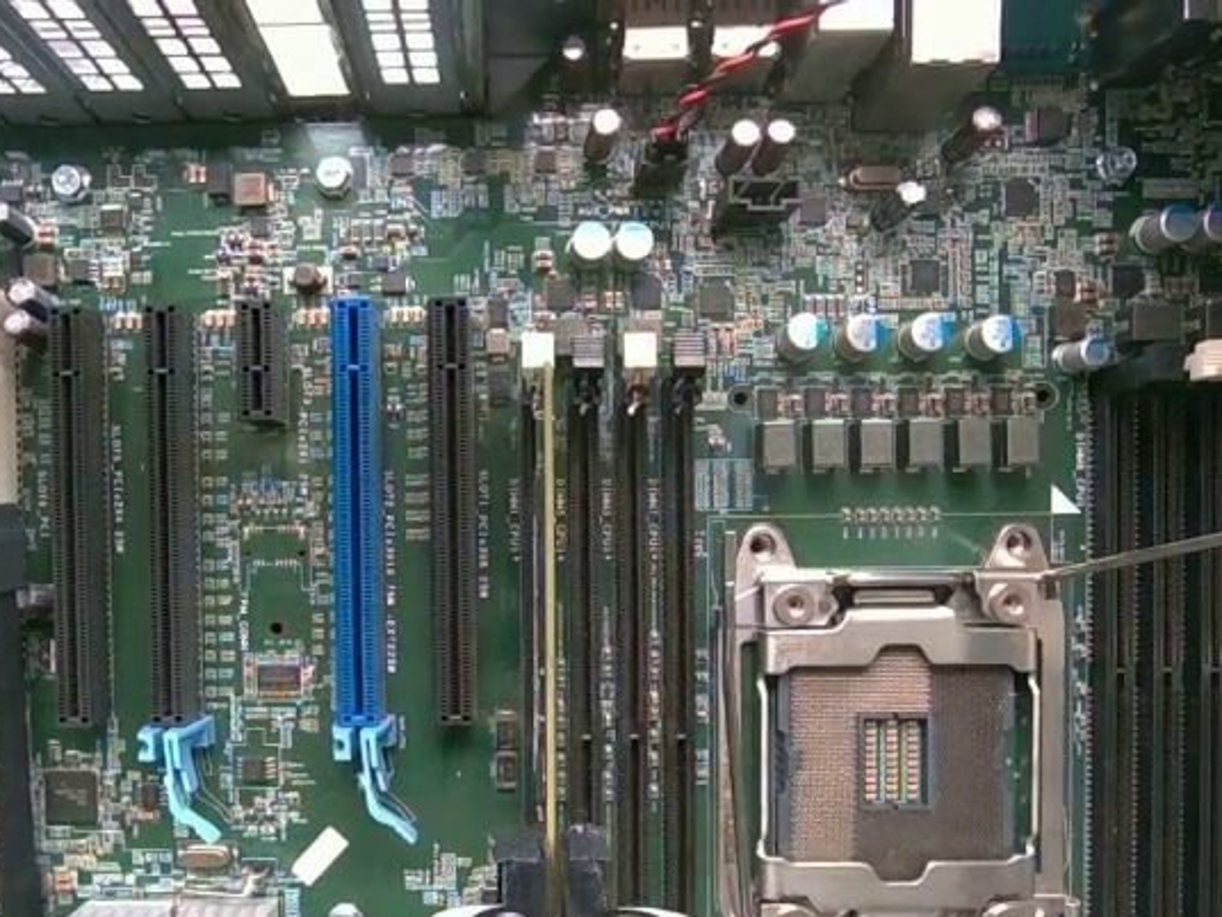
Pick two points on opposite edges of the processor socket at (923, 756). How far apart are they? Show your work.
Actual size ≈ 7.6 cm
Opposite edges: (719, 756), (1063, 756)
Size in pixels = 1063 - 719 = 344 px
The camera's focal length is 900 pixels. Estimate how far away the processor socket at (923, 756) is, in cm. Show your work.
Distance from the camera = focal length · actual size / size in pixels = 900 · 7.6 / 344 = 19.9 cm
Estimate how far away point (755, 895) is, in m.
0.195
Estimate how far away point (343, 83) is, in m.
0.184
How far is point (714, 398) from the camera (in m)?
0.196
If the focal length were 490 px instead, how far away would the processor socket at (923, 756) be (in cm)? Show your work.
Distance from the camera = focal length · actual size / size in pixels = 490 · 7.6 / 344 = 10.8 cm
